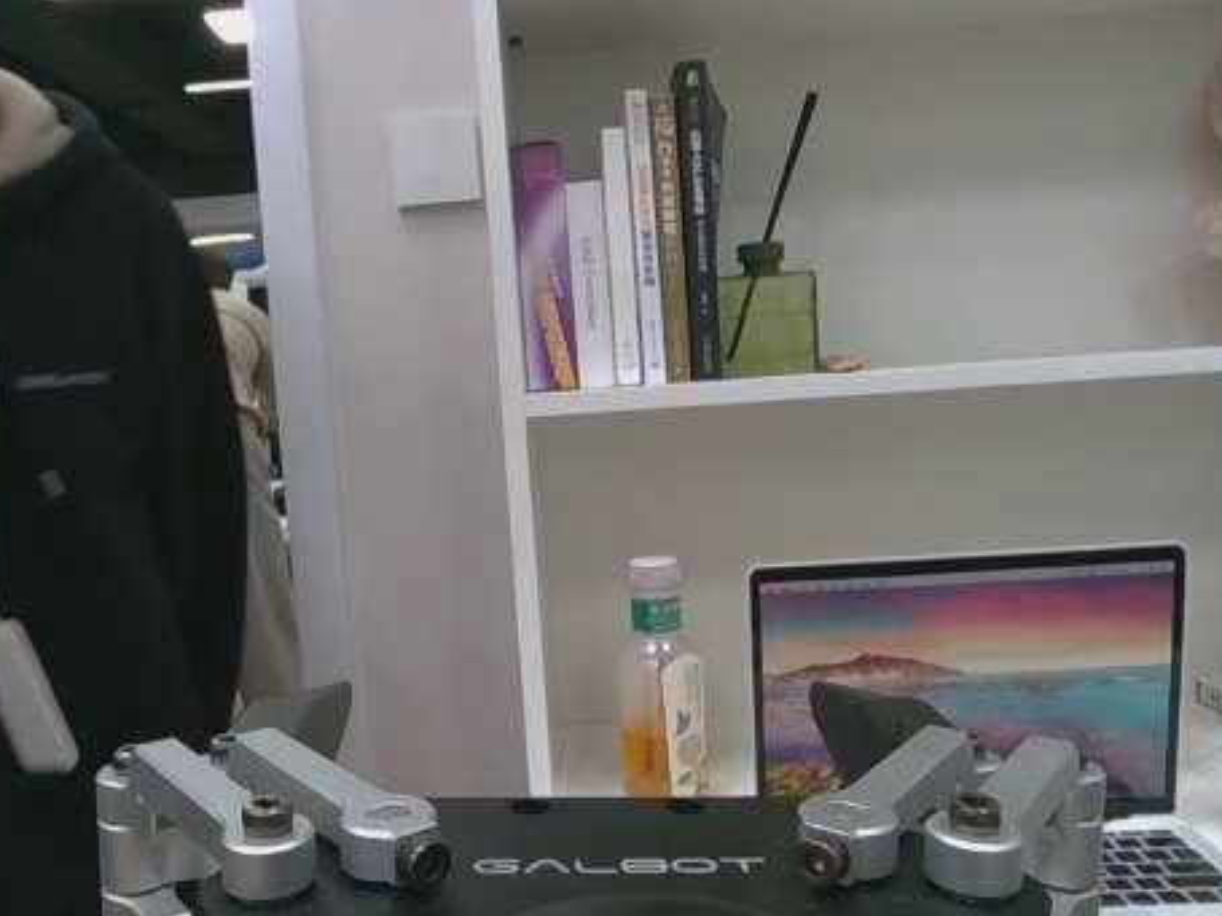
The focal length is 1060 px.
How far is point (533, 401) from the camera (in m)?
0.828
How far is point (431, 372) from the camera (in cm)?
107.8
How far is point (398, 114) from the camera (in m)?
1.055
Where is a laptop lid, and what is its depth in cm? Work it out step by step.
Pixel: (1024, 643)
Edge pixels: (756, 680), (1180, 680)
Size in pixels = 1180 − 756 = 424 px
Actual size ≈ 29.9 cm
Distance from the camera = focal length × actual size ÷ size in pixels = 1060 × 29.9 ÷ 424 = 74.8 cm
